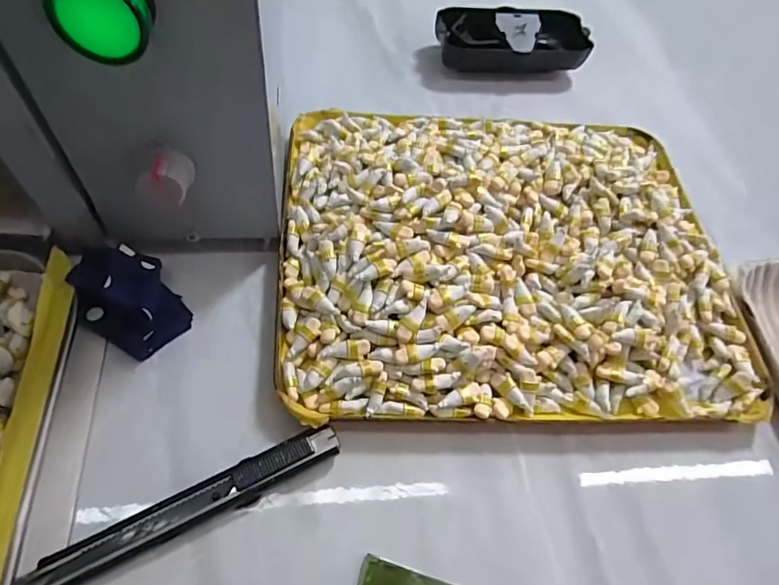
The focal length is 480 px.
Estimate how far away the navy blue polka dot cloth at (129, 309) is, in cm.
24.0
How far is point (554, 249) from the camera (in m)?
0.25
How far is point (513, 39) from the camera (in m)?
0.35
